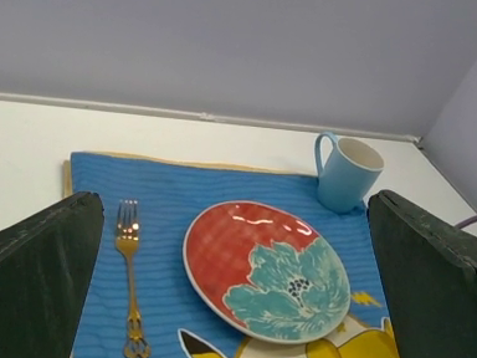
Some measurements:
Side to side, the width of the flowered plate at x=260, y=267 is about 0.212 metres.
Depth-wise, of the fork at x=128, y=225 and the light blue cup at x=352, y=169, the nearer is the fork.
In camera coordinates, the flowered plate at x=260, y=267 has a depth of 0.605 metres.
